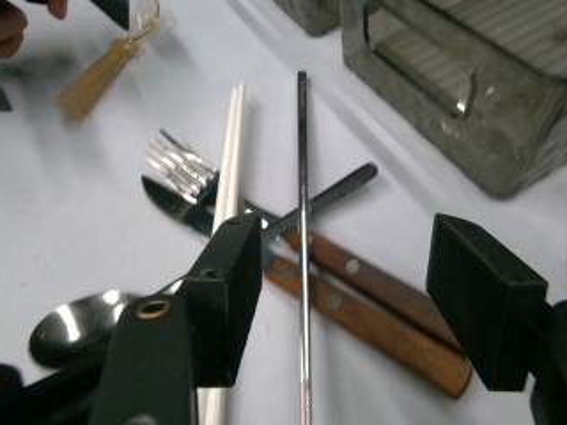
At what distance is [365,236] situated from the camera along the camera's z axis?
0.193 metres

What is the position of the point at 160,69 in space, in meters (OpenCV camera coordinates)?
(-0.094, -0.110, 0.303)

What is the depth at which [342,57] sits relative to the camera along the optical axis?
263 mm

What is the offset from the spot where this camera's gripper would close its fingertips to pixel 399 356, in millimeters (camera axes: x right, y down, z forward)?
(30, 51, 39)

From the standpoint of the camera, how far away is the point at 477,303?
0.257 feet

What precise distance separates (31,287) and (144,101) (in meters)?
0.144

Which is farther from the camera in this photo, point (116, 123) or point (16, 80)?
point (16, 80)

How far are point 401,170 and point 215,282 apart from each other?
161 mm

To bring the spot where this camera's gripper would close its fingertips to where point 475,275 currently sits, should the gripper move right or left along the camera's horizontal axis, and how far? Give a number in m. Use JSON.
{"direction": "right", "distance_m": 0.025}

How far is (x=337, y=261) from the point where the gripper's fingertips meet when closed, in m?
0.069

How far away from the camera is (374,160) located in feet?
0.712

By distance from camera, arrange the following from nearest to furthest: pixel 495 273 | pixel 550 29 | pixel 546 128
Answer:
pixel 495 273
pixel 546 128
pixel 550 29

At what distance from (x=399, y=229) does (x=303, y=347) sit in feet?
0.246

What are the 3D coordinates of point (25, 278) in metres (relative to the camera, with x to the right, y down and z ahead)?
(-0.141, 0.036, 0.219)

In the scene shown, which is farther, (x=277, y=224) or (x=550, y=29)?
(x=550, y=29)

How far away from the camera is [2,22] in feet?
0.905

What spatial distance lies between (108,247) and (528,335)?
0.207m

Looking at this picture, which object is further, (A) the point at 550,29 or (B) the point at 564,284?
(A) the point at 550,29

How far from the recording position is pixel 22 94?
316 mm

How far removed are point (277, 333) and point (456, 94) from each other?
0.176m

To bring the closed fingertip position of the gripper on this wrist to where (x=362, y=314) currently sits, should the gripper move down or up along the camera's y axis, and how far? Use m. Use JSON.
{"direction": "down", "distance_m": 0.037}

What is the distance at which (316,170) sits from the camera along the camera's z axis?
0.724 ft

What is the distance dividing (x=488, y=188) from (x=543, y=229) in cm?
3.2

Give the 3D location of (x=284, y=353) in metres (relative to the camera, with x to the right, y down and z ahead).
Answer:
(0.001, 0.062, 0.169)

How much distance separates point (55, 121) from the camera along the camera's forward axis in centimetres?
29.1

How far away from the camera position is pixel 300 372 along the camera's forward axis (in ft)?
0.536

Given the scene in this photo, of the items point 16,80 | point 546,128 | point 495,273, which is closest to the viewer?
point 495,273
